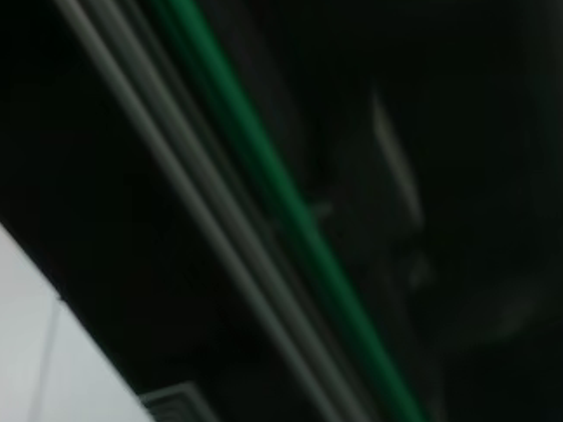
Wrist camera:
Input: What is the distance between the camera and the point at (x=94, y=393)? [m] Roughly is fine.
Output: Somewhere near 0.96 m.
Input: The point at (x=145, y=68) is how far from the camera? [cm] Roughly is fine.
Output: Close to 204 cm.
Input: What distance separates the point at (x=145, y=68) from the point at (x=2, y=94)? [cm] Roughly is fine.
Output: Approximately 34 cm.
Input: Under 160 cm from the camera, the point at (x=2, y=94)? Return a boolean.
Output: false
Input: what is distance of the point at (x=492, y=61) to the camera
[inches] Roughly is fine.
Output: Estimated at 97 in.
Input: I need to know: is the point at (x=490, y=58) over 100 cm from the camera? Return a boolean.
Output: true
